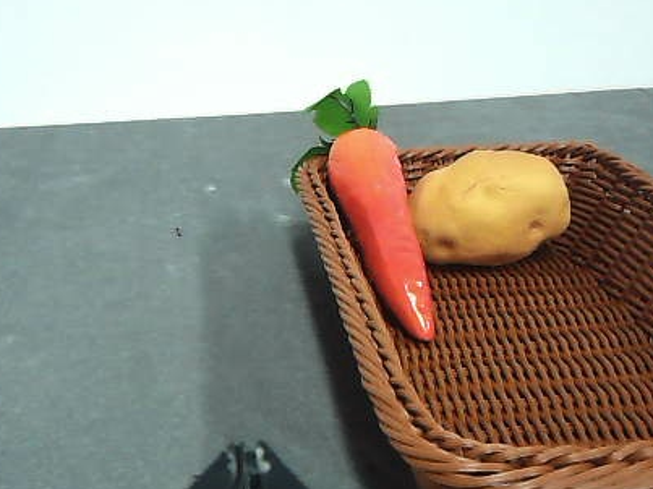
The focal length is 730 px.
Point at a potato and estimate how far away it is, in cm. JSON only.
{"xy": [485, 211], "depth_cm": 39.6}
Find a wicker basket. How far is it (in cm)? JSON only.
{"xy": [576, 407], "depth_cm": 32.2}
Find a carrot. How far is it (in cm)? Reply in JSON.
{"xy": [367, 178], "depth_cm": 40.3}
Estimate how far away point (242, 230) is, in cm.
50.6
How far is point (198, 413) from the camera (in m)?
0.340
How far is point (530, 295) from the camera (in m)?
0.404
